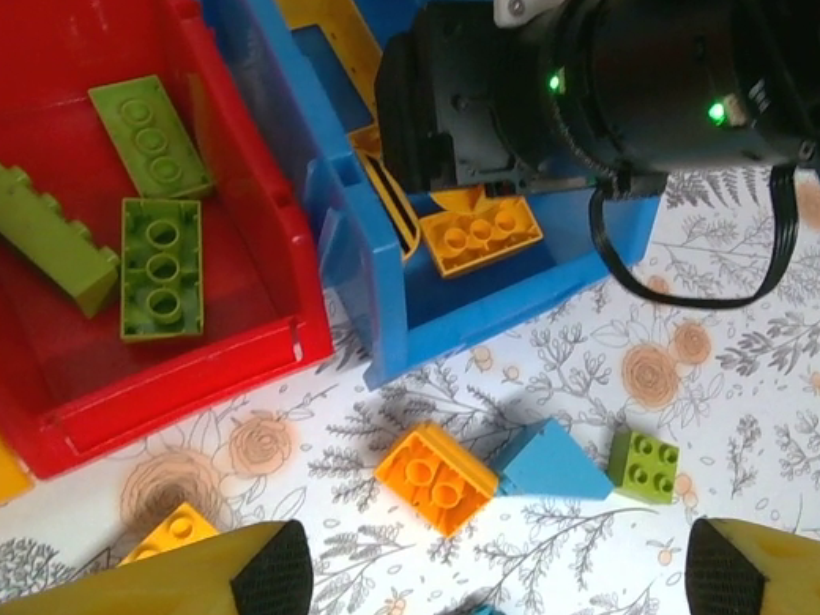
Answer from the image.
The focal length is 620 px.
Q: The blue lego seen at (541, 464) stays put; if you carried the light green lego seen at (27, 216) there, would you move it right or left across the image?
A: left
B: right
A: B
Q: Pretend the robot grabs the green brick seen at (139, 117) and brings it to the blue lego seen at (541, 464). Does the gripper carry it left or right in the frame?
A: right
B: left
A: A
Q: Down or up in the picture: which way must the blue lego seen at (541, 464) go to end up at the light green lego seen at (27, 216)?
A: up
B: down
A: A
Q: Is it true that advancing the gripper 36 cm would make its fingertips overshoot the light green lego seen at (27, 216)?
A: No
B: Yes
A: B
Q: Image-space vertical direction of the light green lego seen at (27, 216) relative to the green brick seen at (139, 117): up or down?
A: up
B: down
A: B
